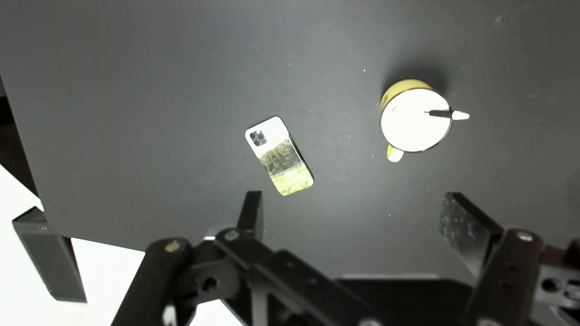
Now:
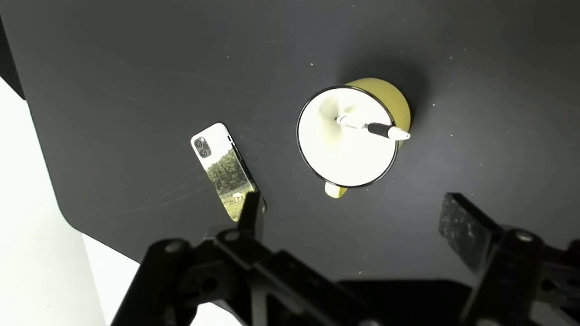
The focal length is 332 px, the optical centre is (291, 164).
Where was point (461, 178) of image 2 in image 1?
[464, 141]
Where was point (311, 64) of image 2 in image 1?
[364, 70]
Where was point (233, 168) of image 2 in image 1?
[287, 152]
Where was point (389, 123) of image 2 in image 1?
[447, 109]
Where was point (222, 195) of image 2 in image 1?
[273, 175]
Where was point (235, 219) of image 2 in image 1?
[284, 193]
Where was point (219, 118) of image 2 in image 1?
[274, 113]
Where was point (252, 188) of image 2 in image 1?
[304, 166]
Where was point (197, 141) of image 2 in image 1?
[253, 133]
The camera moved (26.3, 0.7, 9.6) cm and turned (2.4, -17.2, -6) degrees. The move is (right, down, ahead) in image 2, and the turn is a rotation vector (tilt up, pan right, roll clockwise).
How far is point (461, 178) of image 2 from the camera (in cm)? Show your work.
Same point in image 1: (464, 141)
Lens distortion: small
With the camera's turn undone = (464, 141) rotated by (-2.4, 17.2, 6) degrees = (621, 180)
Parallax in x = 621 - 461 = 160 px
Pixels from centre = 621 - 291 = 330 px
Depth = (focal length * move right - pixels from centre * move ahead) / parallax = (332 * 26.3 - 330 * 9.6) / 160 = (8731.6 - 3168) / 160 = 5563.6 / 160 = 34.8 cm
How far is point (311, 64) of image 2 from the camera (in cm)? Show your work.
Same point in image 1: (364, 70)
Lens distortion: small
With the camera's turn undone = (364, 70) rotated by (-2.4, 17.2, 6) degrees = (488, 89)
Parallax in x = 488 - 311 = 177 px
Pixels from centre = 488 - 291 = 197 px
Depth = (focal length * move right - pixels from centre * move ahead) / parallax = (332 * 26.3 - 197 * 9.6) / 177 = (8731.6 - 1891.2) / 177 = 6840.4 / 177 = 38.6 cm
